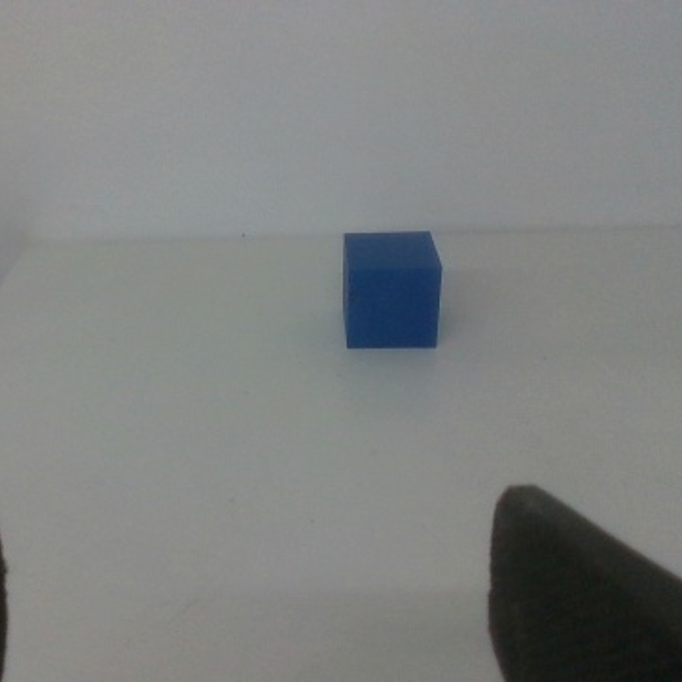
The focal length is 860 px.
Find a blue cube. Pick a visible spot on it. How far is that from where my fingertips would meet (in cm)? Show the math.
Where the fingertips would meet: at (261, 551), depth ≈ 11.9 cm
Blue cube: at (391, 258), depth ≈ 45.9 cm
Ahead = object depth - fingertip depth = 45.9 - 11.9 = 34.0 cm
Right of the fingertips ≈ 8.0 cm
Down from the fingertips ≈ -7.5 cm
Straight-line distance = √(ahead² + right² + down²) = √(34.0² + 8.0² + (-7.5)²) = 35.7 cm
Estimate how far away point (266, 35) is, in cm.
55.8
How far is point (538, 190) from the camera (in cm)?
59.7
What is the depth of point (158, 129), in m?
0.594
